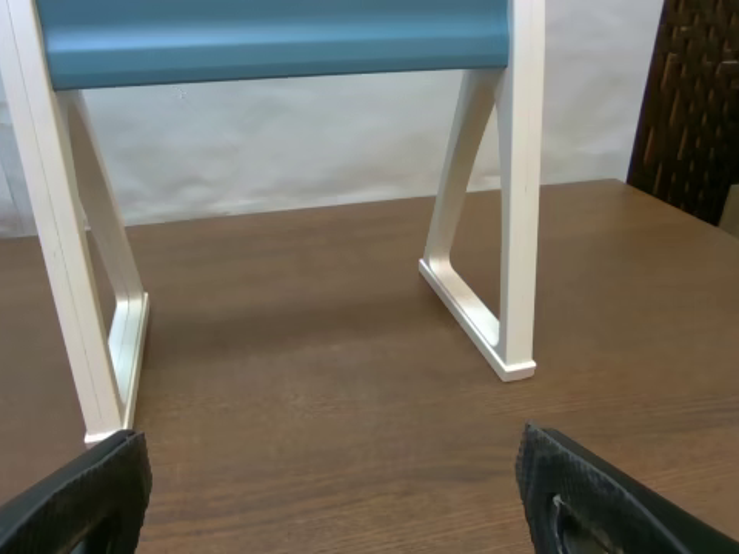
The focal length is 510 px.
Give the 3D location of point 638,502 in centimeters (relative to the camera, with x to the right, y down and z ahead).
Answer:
(3.6, 3.0, 7.0)

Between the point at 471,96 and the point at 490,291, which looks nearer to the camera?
the point at 471,96

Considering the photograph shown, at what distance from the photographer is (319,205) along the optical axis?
25.92 inches

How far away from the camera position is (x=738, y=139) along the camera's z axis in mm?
799

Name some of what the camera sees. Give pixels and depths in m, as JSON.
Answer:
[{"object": "stand", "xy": [276, 37], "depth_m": 0.280}]

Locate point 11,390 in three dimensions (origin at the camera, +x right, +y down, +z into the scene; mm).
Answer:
(-266, 84, 354)

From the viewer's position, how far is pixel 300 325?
43.7 centimetres

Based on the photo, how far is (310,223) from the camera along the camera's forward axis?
612mm

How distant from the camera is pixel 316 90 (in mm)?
593

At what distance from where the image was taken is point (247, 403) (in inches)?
14.00

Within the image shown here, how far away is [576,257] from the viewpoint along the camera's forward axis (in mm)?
555

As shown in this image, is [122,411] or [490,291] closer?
[122,411]

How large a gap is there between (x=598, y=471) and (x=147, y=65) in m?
0.28

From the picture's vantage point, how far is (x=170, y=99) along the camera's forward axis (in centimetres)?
55.1

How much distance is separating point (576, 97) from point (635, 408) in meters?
0.48

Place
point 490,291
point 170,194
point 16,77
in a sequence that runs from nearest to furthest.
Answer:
point 16,77
point 490,291
point 170,194

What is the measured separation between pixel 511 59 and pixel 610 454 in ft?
0.84

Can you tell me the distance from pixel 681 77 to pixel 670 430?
22.66 inches
